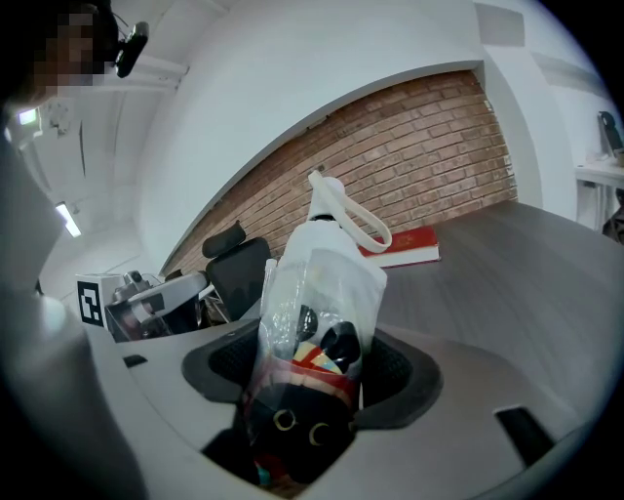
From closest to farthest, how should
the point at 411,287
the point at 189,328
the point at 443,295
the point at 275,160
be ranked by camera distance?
the point at 189,328 < the point at 443,295 < the point at 411,287 < the point at 275,160

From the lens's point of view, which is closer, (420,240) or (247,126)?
(420,240)

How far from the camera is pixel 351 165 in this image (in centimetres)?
69.8

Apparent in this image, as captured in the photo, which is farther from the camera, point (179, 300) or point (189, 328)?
point (189, 328)

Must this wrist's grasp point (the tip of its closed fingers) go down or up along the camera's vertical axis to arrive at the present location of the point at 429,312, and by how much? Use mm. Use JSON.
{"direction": "down", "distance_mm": 70}

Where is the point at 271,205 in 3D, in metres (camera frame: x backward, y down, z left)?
(-0.963, -0.290, 0.276)

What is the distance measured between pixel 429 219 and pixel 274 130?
3.039 ft

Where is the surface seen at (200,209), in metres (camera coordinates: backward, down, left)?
(-1.063, -0.331, 0.955)

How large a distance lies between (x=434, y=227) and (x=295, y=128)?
796 mm

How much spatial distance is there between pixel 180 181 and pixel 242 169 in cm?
84.3

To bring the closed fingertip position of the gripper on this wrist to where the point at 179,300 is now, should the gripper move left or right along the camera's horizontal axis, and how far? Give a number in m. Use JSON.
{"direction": "left", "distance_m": 0.149}

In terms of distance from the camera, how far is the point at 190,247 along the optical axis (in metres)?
1.64

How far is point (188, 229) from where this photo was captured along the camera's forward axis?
128.0 centimetres

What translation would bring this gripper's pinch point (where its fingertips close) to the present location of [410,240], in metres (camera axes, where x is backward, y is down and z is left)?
(-0.310, -0.077, -0.321)

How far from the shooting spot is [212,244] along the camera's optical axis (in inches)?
35.16

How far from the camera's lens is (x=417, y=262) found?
374 millimetres

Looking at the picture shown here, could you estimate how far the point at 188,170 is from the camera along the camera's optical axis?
95.0cm

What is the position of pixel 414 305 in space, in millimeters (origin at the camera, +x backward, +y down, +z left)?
(-262, 120, -215)

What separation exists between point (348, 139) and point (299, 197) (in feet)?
1.40

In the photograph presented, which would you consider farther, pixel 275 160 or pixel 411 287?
pixel 275 160

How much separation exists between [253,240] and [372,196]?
755mm

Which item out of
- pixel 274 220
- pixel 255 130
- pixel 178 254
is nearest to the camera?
pixel 255 130

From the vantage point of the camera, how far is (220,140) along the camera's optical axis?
2.455ft

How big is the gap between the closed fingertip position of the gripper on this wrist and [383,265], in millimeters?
410

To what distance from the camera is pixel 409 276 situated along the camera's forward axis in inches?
13.68

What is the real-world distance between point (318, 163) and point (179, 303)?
84.2 centimetres

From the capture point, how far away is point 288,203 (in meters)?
0.91
